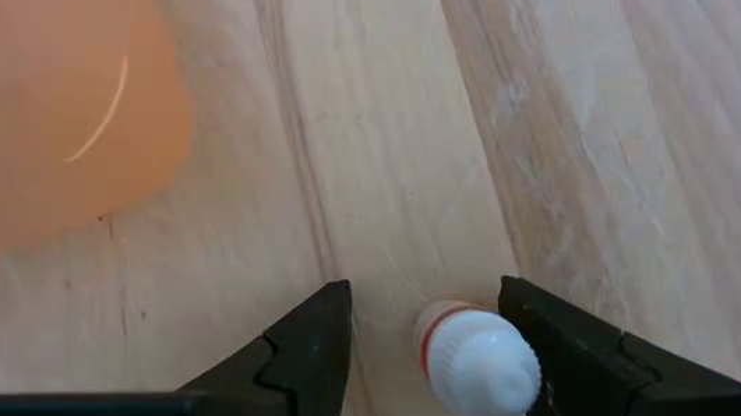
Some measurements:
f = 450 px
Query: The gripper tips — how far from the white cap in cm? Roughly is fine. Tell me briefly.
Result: Roughly 4 centimetres.
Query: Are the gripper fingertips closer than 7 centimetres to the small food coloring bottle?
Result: Yes.
